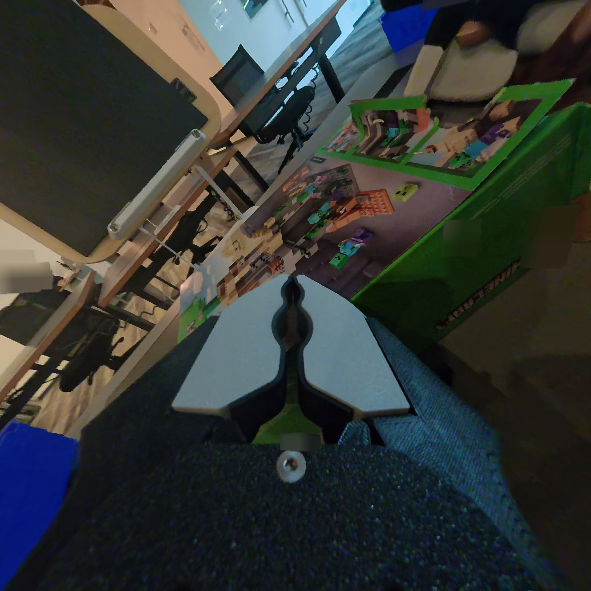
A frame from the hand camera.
Quick one: the spot at column 213, row 334 nearer the lens than the spot at column 277, row 242? Write 1 for yes and 0 for no. 1
Quick one: the spot at column 349, row 50 nearer the lens than the spot at column 514, row 288? Write 1 for yes and 0 for no. 0
Quick one: the spot at column 296, row 119 nearer the lens than the spot at column 174, row 94? Write 1 for yes and 0 for no. 0
I'm wondering how far the spot at column 367, row 60 is from the spot at column 277, row 242. I need it in mm. about 4239 millimeters
